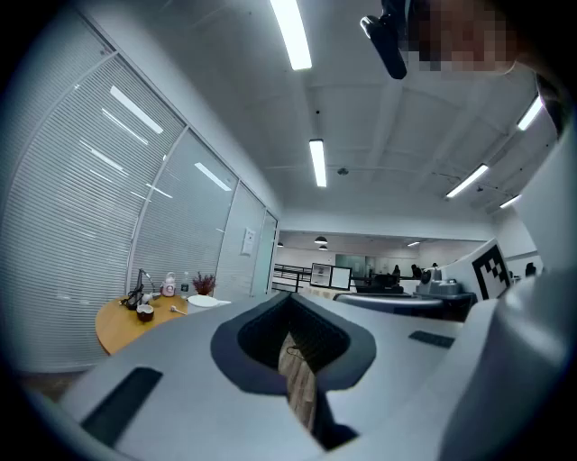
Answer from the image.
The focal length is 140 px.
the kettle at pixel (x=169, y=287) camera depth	0.84m
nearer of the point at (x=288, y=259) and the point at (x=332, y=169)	The point at (x=332, y=169)
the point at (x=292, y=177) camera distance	3.68m
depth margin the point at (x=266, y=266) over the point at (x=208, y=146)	1.97m
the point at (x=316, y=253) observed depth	5.18m
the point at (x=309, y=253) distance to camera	5.28m
